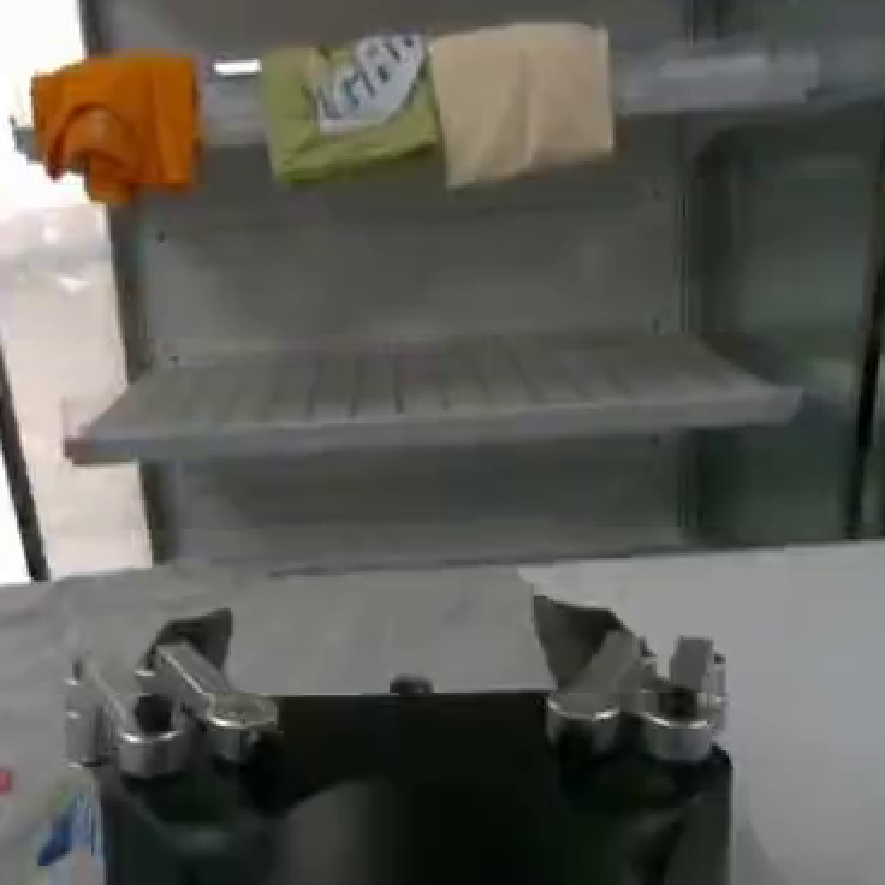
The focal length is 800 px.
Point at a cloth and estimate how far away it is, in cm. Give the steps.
Location: (523, 75)
Opposite edges: (437, 113), (608, 87)
Apparent size = √((608 - 437)² + (113 - 87)²) = 173 px
True size ≈ 18.7 cm
Depth = focal length × true size / apparent size = 800 × 18.7 / 173 = 86.5 cm
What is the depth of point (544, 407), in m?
0.96
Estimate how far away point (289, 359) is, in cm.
127.7
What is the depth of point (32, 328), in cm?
155.4
